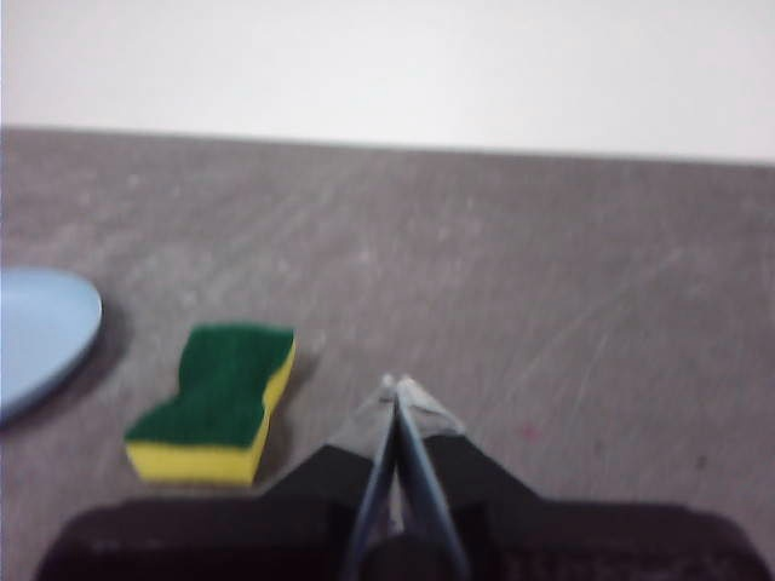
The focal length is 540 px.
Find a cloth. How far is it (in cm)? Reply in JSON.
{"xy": [218, 401], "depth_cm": 29.8}
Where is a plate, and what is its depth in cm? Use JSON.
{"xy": [42, 333], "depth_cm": 40.3}
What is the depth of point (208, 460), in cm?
27.5
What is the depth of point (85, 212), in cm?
60.5
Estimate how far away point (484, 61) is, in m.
0.719
